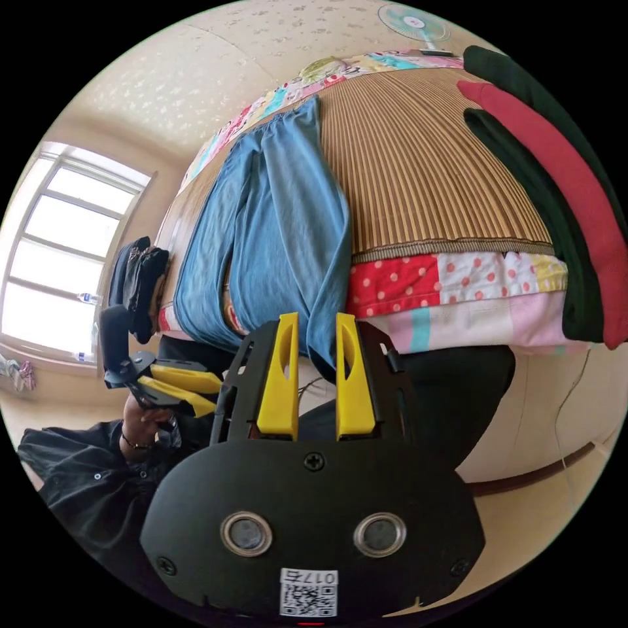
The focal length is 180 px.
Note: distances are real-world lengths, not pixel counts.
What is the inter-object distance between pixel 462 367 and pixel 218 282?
399mm

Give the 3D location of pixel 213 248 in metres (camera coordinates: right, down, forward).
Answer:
(-0.237, -0.167, 0.369)

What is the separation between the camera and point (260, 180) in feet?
1.136

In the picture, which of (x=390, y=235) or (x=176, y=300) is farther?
(x=176, y=300)

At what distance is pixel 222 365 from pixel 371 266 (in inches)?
22.81

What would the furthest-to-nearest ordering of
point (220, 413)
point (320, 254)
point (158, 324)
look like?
point (158, 324), point (320, 254), point (220, 413)

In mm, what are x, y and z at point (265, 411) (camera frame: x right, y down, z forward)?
(-19, 34, 64)

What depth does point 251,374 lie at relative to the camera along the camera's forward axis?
0.077 m

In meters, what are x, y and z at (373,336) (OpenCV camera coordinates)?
(0.032, 0.009, 0.099)

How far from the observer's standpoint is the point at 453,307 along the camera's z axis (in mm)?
157

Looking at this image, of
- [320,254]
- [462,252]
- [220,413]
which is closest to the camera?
[220,413]

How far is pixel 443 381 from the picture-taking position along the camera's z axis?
0.142 m

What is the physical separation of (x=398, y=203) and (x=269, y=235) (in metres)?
0.199

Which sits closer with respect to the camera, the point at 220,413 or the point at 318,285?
the point at 220,413

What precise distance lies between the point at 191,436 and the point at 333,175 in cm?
60.3

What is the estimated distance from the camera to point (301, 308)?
0.231 meters

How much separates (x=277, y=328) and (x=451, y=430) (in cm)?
17.4

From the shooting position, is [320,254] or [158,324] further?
[158,324]

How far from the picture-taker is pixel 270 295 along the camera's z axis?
0.260m

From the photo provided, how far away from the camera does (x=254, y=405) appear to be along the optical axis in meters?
0.065

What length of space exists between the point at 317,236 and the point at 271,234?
0.096 m

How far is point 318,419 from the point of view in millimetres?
247

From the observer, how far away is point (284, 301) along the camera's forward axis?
0.248 meters
